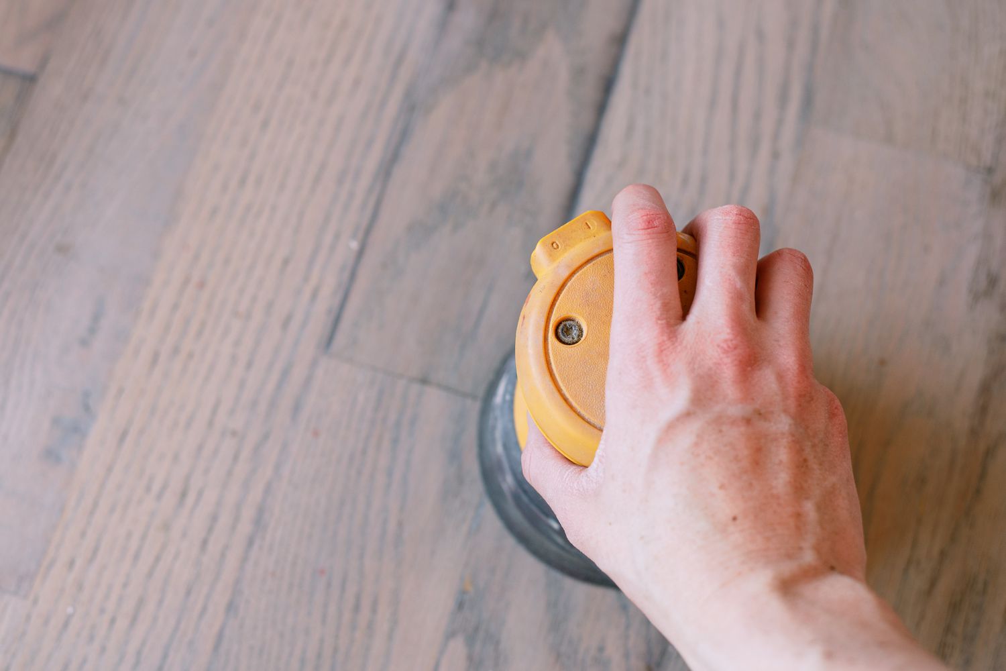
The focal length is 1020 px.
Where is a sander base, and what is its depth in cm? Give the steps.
Location: (519, 491)
Opposite edges: (483, 398), (579, 580)
Apparent span = √((579 - 483)² + (580 - 398)²) = 206 px
True span ≈ 10.2 cm
Distance from the camera = focal length · true span / apparent span = 1020 · 10.2 / 206 = 50.5 cm
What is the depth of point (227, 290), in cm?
55.1
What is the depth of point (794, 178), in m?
0.561
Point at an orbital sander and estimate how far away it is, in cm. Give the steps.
Location: (557, 380)
Opposite edges: (521, 543), (597, 211)
Apparent span = √((597 - 521)² + (543 - 211)²) = 341 px
True span ≈ 12.6 cm
Distance from the camera = focal length · true span / apparent span = 1020 · 12.6 / 341 = 37.7 cm
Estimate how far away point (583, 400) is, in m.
0.364
